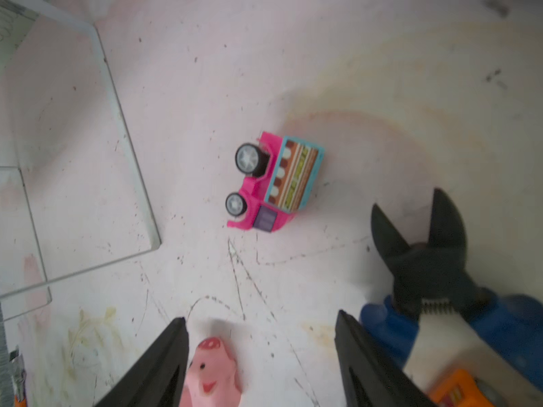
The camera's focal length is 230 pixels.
Operator: If you push the pliers at <512, 321> sideways from its right side, as seen from the camera, does it move away from the gripper or toward the gripper?
Robot: toward the gripper
Operator: Assuming grippers parked at each side edge of the image and the closer one picks things up, will the left gripper pick up the pliers at <512, 321>?
Robot: no
Operator: Ranking the objects by how close they appear to the image's bottom edge, closest first, does the pink car at <279, 164> rank above the pliers at <512, 321>?
Robot: no
Operator: If the picture were mirrored top-to-bottom, would the pliers at <512, 321> then sit nearer the bottom edge than the pink car at <279, 164>?
Robot: no
